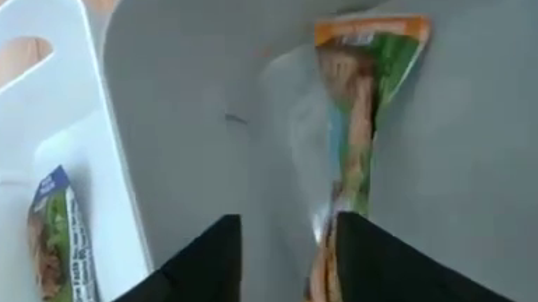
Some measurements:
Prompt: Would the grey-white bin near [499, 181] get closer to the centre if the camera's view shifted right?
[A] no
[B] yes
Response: [B] yes

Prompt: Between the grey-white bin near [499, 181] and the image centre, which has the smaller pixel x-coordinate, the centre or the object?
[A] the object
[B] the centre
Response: [B] the centre

